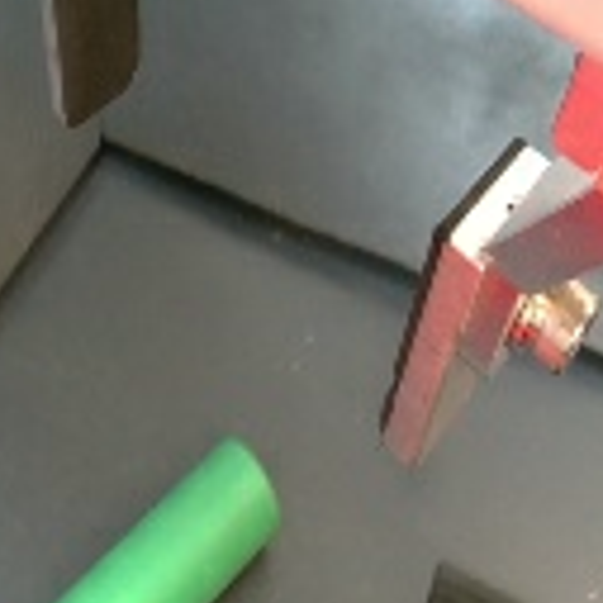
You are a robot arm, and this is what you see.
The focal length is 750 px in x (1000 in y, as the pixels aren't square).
> Is it more than 200 mm from the camera to the spot at pixel (581, 197)? Reply YES or NO.
NO
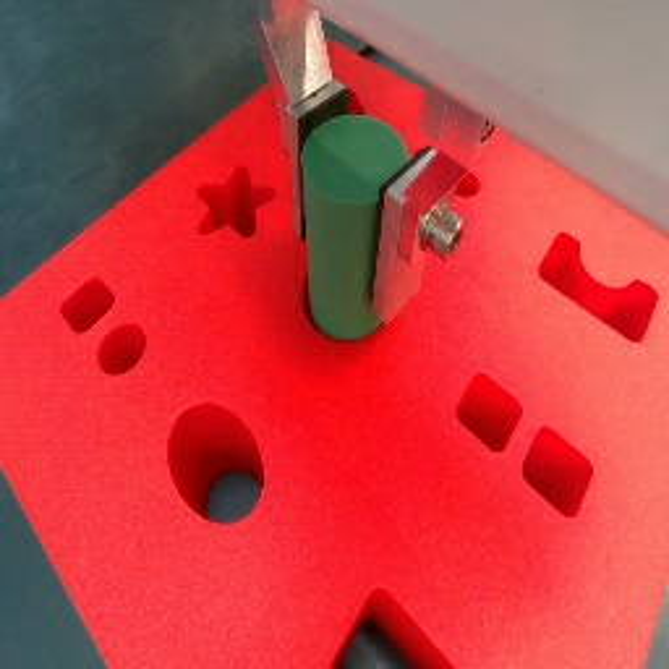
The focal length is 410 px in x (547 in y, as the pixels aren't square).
> Is it more than 48 mm from the camera to the spot at pixel (568, 607)? Reply YES or NO.
YES
